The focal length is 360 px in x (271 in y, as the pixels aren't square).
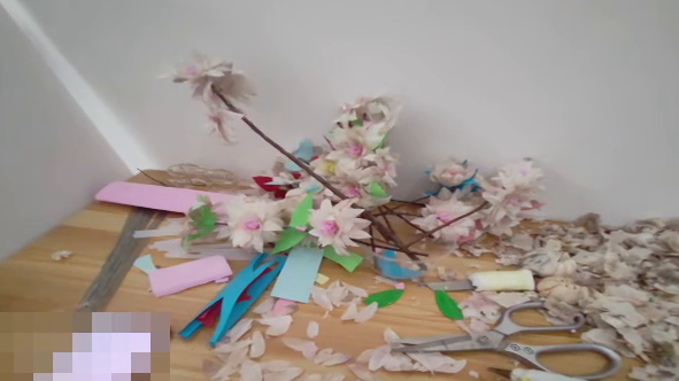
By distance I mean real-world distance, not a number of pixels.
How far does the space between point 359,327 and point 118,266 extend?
0.288m

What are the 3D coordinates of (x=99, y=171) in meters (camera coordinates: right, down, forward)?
(-0.339, -0.031, 0.533)

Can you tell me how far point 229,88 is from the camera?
1.432ft

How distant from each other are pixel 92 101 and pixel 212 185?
0.757 ft

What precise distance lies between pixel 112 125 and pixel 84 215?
0.196 meters

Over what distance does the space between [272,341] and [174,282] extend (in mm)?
142

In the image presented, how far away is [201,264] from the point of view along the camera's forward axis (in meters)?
0.404

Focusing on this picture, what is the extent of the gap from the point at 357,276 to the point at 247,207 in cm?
16.3

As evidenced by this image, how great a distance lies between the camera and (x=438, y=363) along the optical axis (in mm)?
300

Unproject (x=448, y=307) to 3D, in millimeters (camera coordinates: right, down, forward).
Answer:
(121, 171, 375)

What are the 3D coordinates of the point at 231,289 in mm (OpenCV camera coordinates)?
(-110, 134, 352)

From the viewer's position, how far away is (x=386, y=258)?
427mm

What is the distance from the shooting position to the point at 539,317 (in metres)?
0.372

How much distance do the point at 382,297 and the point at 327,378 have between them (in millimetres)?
131

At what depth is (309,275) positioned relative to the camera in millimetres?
404

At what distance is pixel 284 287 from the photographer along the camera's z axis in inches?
15.07

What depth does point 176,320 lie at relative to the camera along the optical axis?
0.320m

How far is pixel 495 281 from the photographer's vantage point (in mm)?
401
